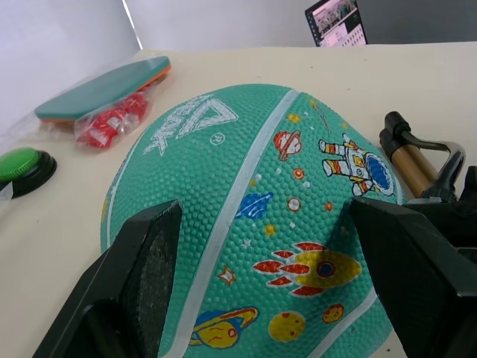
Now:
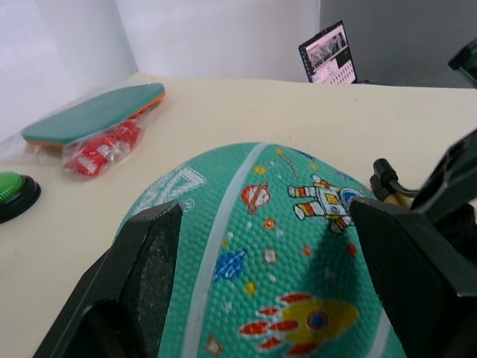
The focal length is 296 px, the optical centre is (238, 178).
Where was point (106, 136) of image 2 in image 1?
[116, 109]
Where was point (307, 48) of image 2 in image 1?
[314, 13]
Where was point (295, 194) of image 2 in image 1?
moved
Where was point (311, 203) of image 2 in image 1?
moved
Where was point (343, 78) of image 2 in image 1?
[353, 43]
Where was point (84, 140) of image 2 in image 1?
[94, 114]
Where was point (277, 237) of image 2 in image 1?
moved
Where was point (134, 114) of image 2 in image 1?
[141, 87]
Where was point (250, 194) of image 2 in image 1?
moved
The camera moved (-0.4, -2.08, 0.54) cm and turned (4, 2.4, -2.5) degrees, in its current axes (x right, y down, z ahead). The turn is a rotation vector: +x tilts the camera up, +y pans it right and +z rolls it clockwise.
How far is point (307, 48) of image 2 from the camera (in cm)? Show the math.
Same point in image 1: (314, 13)
Lens distortion: small
Corrected for the turn = (314, 13) rotated by (-4, -2.4, 2.5) degrees = (305, 44)
Shift in y = 44 - 48 = -4 px, too small to triangulate
Depth ≈ 103.3 cm
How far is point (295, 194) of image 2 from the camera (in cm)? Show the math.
Same point in image 1: it moved, so can't triangulate
Depth ≈ 10.8 cm
